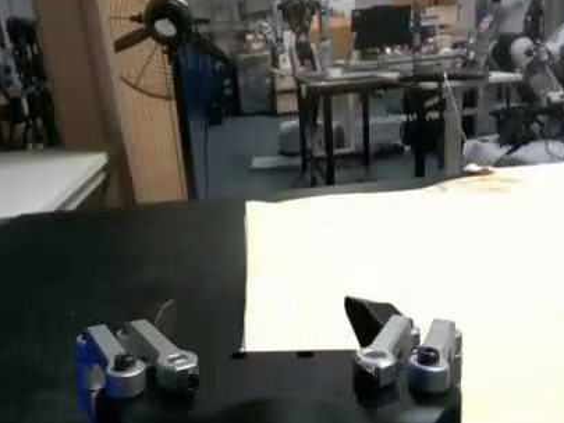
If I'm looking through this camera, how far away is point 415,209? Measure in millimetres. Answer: About 574 millimetres.
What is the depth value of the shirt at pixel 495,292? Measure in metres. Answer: Somewhere near 0.397 metres.
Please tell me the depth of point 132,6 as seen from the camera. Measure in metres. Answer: The camera is 1.454 metres from point 132,6.
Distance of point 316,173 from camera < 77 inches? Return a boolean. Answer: false
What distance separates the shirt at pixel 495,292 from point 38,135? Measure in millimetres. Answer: About 3783 millimetres apart.
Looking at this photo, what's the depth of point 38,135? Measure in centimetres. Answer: Around 346.2 centimetres.
